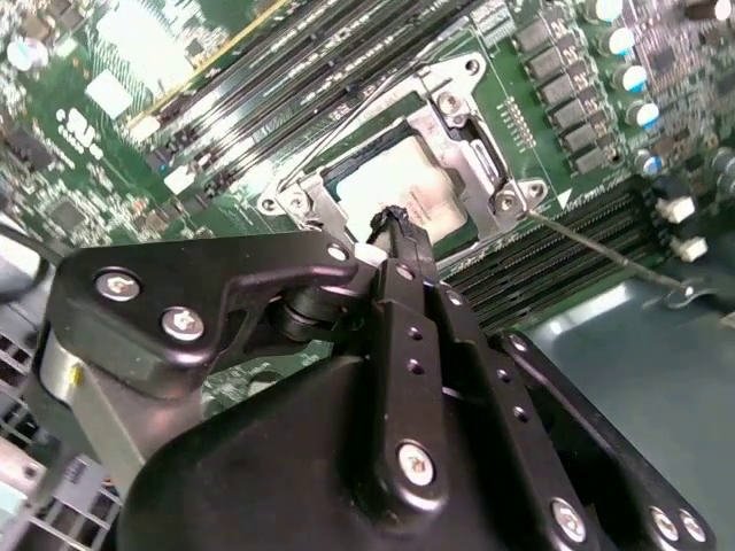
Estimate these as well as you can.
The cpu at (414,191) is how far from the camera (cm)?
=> 17.8 centimeters
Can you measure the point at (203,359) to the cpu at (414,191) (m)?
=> 0.125 meters
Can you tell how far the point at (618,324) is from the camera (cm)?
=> 19.9 centimeters
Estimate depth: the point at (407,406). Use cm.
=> 7.4 centimeters
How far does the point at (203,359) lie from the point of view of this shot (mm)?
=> 71 millimeters
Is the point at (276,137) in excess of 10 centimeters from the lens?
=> yes
